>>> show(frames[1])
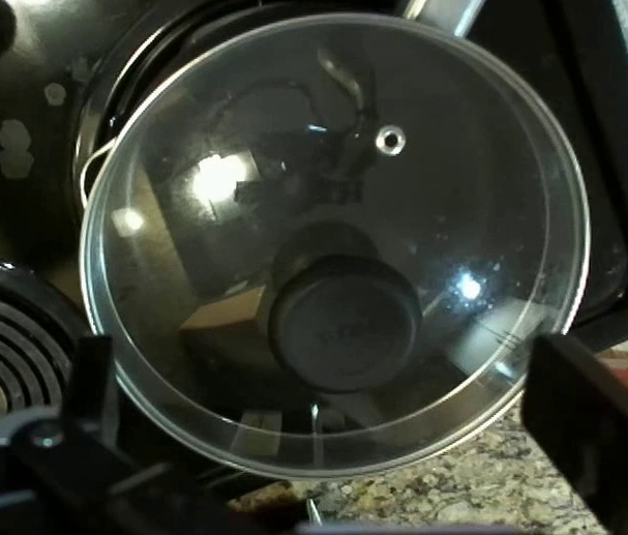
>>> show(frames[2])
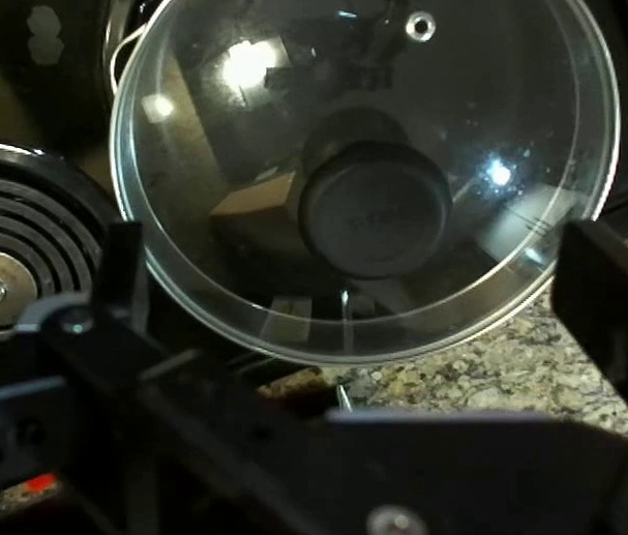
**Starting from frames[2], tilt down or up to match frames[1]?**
up

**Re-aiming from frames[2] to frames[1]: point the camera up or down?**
up

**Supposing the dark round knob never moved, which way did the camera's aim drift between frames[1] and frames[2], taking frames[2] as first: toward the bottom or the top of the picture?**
the top

